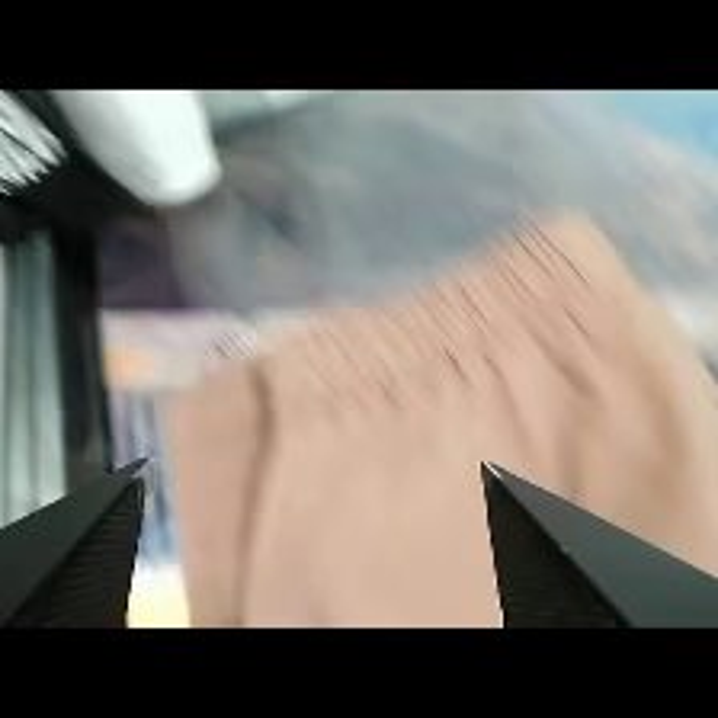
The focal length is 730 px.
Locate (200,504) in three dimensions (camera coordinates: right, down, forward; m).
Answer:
(-0.059, 0.057, 0.392)

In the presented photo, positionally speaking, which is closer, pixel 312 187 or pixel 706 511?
pixel 706 511

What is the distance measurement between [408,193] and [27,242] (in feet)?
0.902

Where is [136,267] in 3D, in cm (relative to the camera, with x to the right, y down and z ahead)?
(-12.4, -9.2, 51.8)

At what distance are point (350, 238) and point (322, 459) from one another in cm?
16.1

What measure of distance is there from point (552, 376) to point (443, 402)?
0.055 metres

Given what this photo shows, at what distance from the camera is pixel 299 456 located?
387 mm

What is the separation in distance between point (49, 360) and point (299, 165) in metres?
0.222

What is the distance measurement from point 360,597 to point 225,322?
20.2cm

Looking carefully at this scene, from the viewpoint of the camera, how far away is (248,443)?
0.402 metres

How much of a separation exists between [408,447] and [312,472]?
51mm

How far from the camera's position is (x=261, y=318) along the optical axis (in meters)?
0.453

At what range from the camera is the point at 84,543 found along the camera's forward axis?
0.086m

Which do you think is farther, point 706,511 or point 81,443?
point 81,443

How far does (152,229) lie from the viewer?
535 mm

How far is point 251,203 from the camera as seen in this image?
1.708 feet

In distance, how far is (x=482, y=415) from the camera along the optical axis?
36.6cm

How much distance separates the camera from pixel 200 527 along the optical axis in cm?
38.4

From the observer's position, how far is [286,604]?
34.5 cm

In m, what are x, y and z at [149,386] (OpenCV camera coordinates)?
(-0.100, -0.008, 0.452)

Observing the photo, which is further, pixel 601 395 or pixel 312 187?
pixel 312 187
